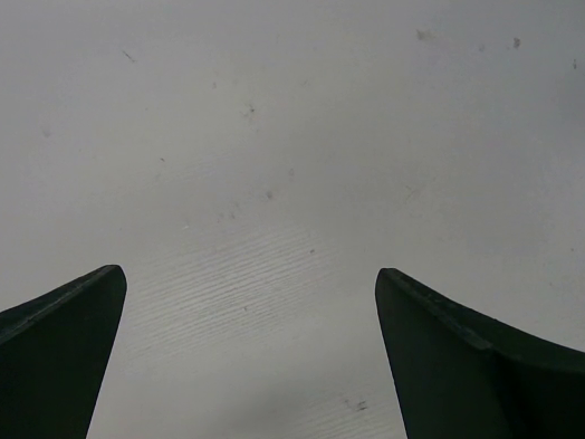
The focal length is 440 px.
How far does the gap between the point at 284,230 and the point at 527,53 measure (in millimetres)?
307

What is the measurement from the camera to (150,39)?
1.391ft

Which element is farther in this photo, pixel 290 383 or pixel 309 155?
pixel 309 155

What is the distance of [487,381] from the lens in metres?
0.078

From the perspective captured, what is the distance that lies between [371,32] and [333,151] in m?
0.136

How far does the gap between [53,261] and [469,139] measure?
39.1 centimetres

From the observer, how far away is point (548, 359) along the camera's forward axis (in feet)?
0.239

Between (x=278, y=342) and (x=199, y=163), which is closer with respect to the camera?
(x=278, y=342)

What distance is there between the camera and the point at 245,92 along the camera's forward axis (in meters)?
0.415

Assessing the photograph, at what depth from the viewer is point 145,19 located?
0.430 m

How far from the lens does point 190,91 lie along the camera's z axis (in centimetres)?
41.2

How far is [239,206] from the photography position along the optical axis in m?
0.385

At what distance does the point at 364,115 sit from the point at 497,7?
0.634 feet

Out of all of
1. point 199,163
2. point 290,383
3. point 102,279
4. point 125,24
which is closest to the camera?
point 102,279

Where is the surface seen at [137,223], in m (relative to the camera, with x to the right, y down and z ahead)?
(-0.135, 0.004, 0.374)

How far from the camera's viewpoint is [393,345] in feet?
0.433

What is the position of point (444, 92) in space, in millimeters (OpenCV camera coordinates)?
(146, -123, 430)

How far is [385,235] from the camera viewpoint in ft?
1.270

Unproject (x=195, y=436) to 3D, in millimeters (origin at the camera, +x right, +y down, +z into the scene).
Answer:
(-75, 169, 332)

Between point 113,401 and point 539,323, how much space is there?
0.357 m

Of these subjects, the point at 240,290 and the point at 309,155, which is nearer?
the point at 240,290

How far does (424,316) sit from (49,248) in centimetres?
35.2

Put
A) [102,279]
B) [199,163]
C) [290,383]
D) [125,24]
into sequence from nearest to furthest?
[102,279] < [290,383] < [199,163] < [125,24]
